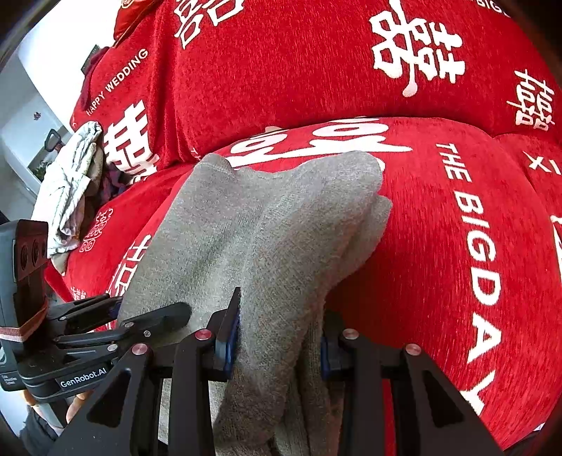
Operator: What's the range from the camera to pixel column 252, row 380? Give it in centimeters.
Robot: 7.3 cm.
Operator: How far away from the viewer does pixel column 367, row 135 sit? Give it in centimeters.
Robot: 30.4 cm.
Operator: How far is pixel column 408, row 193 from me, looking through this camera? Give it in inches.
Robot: 7.7 in.
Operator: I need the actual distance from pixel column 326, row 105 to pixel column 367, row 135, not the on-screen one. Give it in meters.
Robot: 0.111 m.
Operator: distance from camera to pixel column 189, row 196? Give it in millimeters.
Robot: 204 mm.
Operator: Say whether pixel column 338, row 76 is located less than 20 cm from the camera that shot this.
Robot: No.
